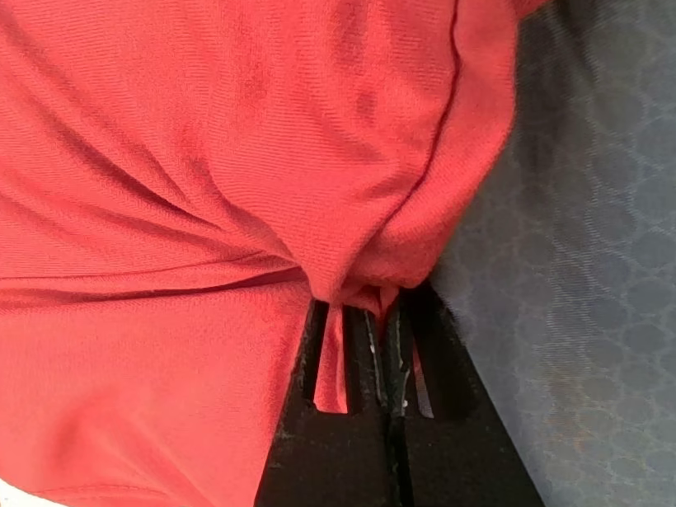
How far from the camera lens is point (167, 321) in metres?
0.149

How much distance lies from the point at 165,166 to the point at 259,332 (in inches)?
1.90

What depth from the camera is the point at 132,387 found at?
0.517 feet

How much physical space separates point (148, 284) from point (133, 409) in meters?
0.042

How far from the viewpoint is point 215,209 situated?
12.6 cm

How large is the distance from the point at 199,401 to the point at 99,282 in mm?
46

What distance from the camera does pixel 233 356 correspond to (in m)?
0.143

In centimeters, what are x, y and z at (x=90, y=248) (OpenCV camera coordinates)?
(-6.8, -0.1, 14.4)

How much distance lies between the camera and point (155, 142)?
0.123m

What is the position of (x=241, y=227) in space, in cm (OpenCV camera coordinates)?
(-2.3, -0.6, 12.6)

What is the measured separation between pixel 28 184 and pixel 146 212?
34 mm

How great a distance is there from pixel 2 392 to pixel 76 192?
86 mm

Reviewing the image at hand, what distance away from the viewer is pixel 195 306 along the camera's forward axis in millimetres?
146

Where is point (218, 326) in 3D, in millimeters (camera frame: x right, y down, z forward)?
(-32, 20, 143)

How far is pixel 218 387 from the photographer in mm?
148

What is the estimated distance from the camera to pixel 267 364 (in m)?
0.141

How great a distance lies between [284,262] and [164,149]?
39 millimetres

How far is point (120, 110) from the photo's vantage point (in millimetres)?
121
